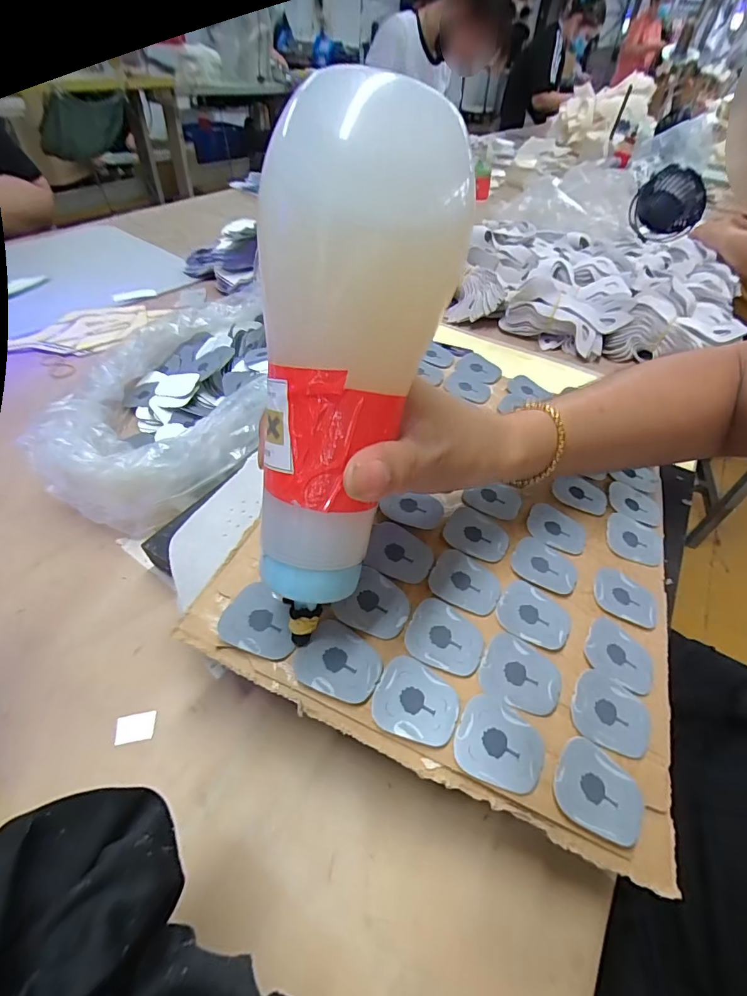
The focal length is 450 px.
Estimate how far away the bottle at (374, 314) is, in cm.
17.0
